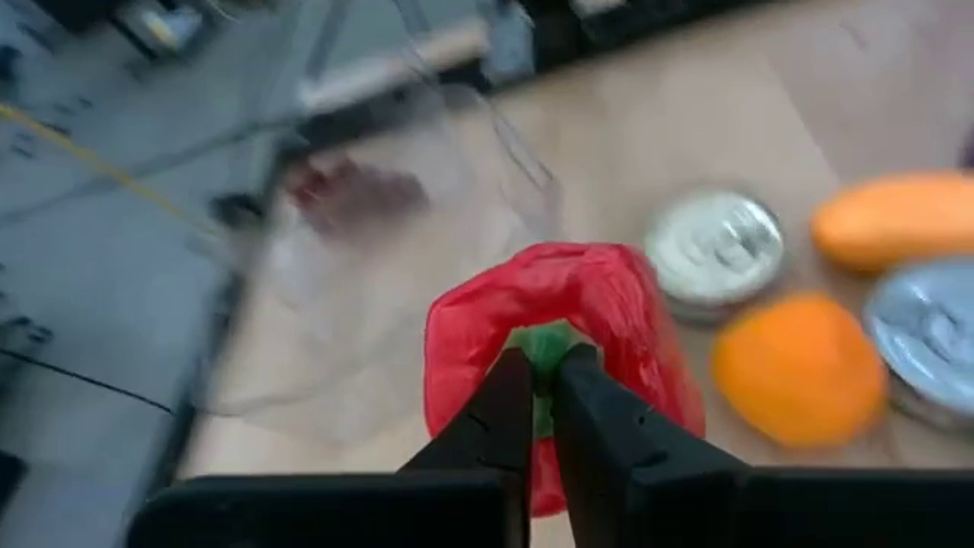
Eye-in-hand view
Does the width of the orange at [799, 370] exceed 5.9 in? no
